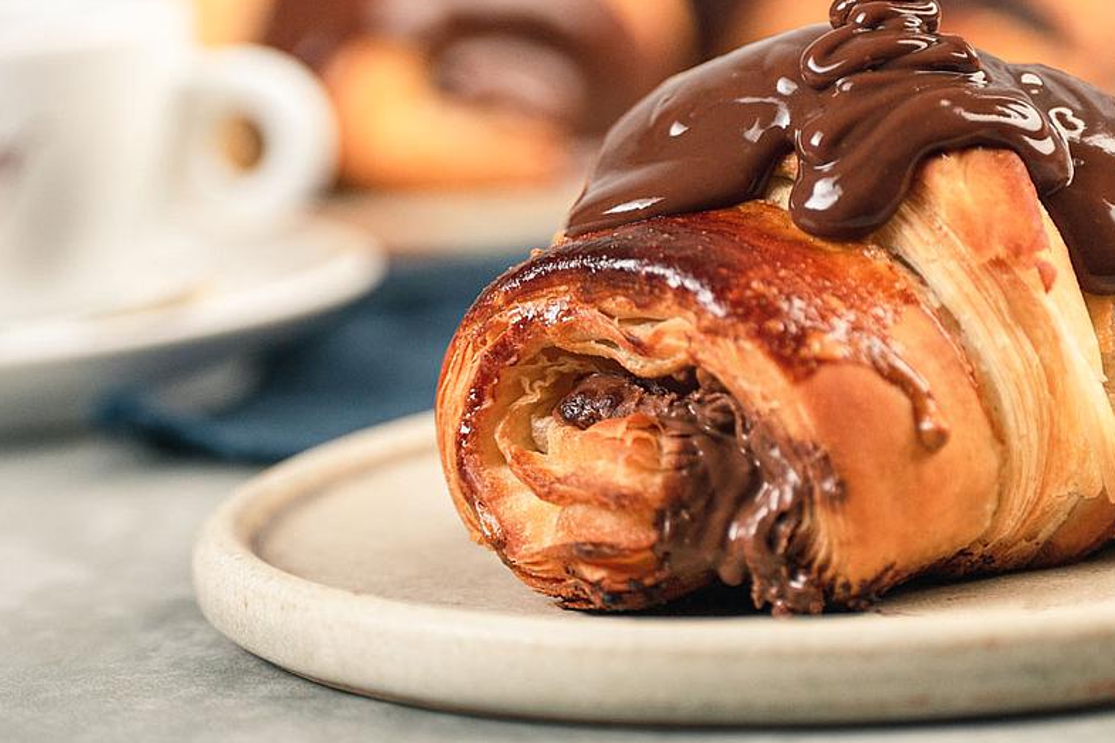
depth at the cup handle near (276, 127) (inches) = 26.4
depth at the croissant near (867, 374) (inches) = 16.0
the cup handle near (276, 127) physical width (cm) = 2.8
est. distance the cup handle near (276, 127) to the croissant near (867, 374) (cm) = 28.2
